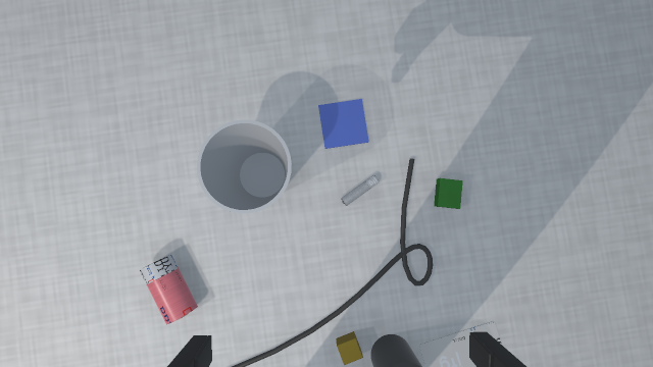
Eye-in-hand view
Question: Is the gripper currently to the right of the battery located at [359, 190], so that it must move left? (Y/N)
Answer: N

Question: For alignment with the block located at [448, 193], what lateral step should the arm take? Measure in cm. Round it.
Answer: 13 cm to the right

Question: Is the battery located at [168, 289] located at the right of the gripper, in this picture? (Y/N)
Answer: N

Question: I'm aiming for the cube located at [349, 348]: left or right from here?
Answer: right

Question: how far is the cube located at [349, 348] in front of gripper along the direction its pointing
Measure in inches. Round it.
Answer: about 9 in

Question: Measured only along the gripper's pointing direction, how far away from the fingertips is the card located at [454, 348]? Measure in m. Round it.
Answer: about 0.23 m

